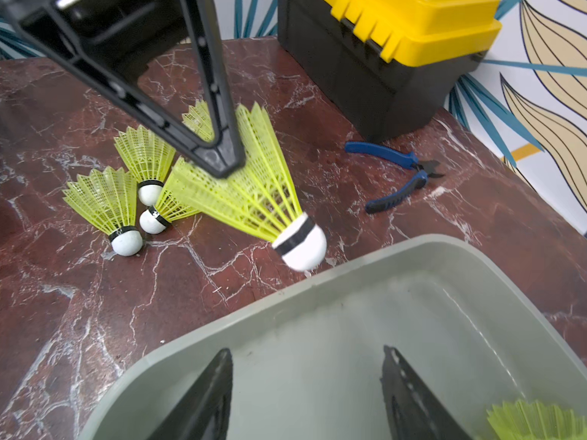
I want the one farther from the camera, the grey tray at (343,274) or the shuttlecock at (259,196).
The grey tray
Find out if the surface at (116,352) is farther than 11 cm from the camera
Yes
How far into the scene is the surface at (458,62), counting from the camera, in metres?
0.322 m
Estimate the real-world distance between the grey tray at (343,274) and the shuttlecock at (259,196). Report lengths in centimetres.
12.3 cm
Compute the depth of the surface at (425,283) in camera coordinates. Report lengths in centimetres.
28.3 cm
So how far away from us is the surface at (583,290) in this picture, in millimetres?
304 mm
